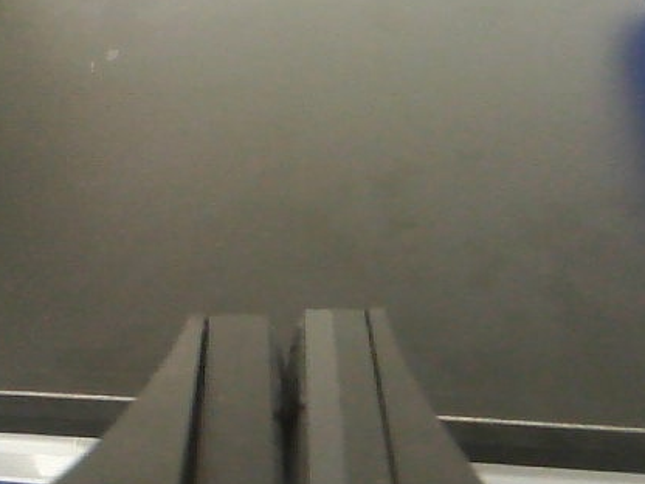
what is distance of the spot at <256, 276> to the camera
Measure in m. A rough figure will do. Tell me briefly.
The spot at <256, 276> is at a depth of 0.30 metres.
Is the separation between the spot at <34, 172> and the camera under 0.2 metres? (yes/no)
no
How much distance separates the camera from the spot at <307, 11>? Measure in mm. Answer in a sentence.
Relative to the camera, the spot at <307, 11> sits at a depth of 490 millimetres.
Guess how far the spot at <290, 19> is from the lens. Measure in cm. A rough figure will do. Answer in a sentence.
In this image, the depth of the spot at <290, 19> is roughly 48 centimetres.
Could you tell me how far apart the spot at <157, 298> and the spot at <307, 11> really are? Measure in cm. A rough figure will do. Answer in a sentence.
In the real scene, the spot at <157, 298> and the spot at <307, 11> are separated by 27 centimetres, point to point.
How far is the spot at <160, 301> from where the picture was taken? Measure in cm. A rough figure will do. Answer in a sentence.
The spot at <160, 301> has a depth from the camera of 29 centimetres.
